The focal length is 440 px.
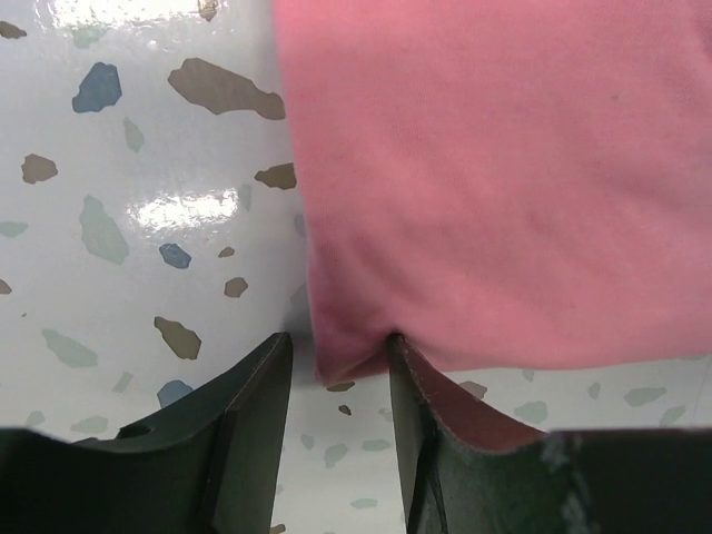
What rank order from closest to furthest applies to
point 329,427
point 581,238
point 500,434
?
point 500,434, point 581,238, point 329,427

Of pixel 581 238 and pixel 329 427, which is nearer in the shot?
pixel 581 238

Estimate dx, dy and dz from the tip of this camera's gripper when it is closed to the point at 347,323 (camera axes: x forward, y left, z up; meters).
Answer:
(-0.006, -0.003, 0.007)

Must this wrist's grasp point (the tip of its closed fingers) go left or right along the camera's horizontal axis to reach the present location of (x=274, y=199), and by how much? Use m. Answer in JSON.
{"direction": "left", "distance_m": 0.018}

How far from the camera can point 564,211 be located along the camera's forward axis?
129mm

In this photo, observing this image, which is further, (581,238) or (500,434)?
(581,238)

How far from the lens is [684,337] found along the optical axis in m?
0.151

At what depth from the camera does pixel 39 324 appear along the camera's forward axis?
140mm

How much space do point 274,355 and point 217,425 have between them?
0.044 meters

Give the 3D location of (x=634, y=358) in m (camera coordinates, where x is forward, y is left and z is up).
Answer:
(0.156, -0.098, -0.032)

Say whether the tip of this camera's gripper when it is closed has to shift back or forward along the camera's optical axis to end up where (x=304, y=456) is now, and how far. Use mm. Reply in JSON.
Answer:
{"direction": "forward", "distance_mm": 27}

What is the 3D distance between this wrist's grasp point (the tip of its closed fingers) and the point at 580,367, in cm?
8.8

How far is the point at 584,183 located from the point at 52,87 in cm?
14.8

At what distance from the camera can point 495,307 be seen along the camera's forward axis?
5.60 inches

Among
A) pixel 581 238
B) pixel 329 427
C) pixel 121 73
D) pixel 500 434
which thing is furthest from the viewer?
pixel 329 427

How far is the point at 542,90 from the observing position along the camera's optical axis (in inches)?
4.51

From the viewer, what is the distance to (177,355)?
14.9 centimetres

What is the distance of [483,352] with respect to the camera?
0.492 ft

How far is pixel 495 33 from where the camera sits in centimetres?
11.0

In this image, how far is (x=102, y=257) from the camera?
0.132 metres

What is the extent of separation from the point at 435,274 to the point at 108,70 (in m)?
0.106

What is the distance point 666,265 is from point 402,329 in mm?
88

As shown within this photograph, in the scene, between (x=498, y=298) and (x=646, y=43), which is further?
(x=498, y=298)

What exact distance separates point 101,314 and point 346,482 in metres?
0.118

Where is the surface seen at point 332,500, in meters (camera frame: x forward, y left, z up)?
(0.189, 0.014, -0.100)

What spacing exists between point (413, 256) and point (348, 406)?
0.224ft

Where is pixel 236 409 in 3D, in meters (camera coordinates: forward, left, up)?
(0.082, 0.024, -0.027)
